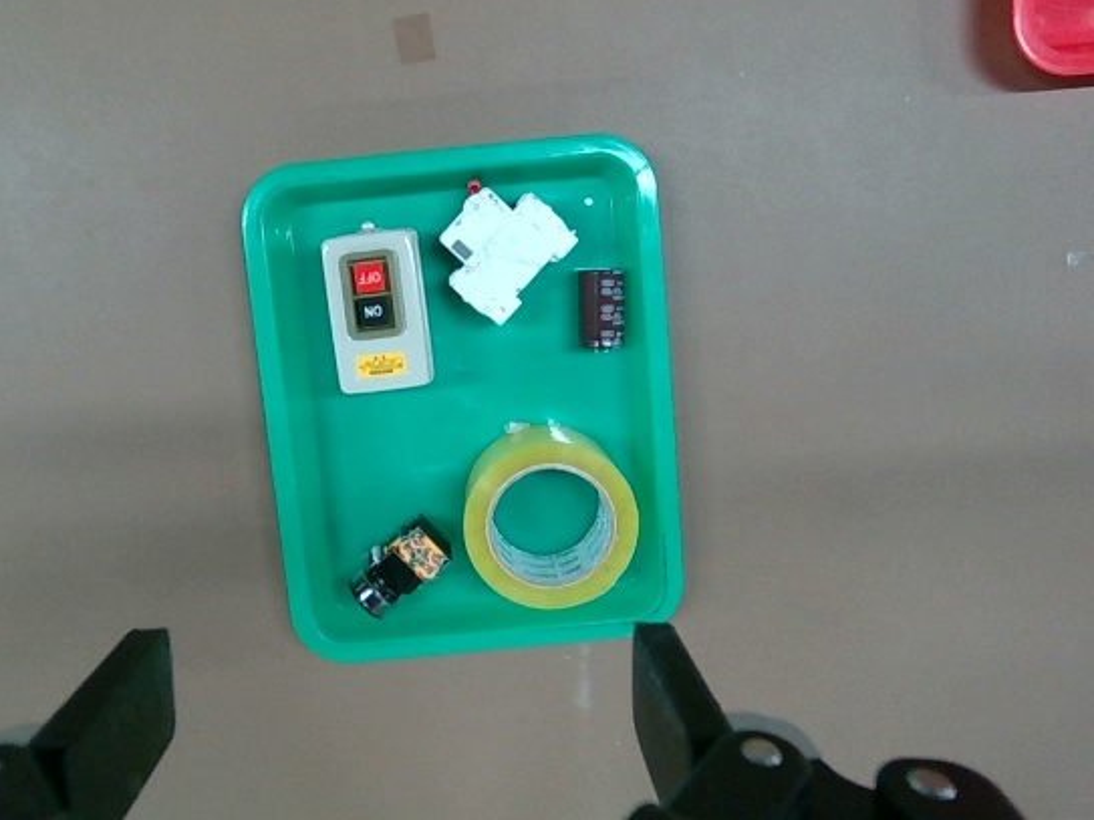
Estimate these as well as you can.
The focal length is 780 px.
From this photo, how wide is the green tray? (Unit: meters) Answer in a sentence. Measured across, the green tray comes to 0.264 m.
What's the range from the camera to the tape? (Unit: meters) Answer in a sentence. The tape appears at a camera distance of 0.541 m.
